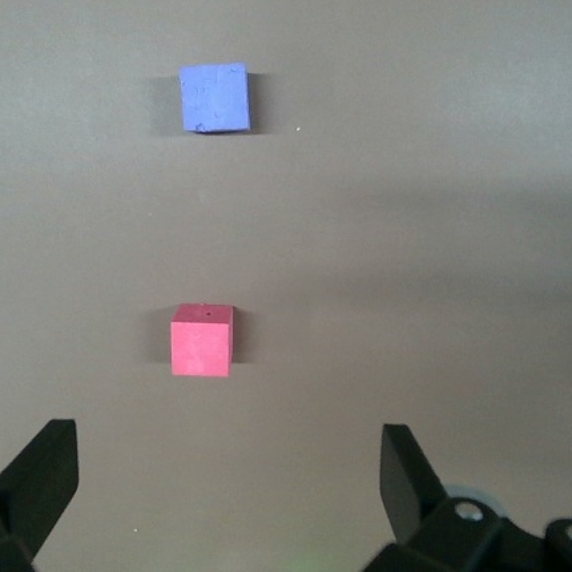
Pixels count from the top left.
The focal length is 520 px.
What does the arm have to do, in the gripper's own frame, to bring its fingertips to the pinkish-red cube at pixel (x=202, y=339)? left 5.2 centimetres, then down 5.4 centimetres, then forward 36.5 centimetres
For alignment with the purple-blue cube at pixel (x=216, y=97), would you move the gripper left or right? left
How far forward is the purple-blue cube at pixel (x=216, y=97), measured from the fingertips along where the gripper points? about 33.4 centimetres
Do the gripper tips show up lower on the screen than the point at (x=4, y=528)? no
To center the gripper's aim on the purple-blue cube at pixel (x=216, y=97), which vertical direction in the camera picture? up
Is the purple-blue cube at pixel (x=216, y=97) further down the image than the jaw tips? no
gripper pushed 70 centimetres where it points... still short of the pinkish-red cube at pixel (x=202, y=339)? no
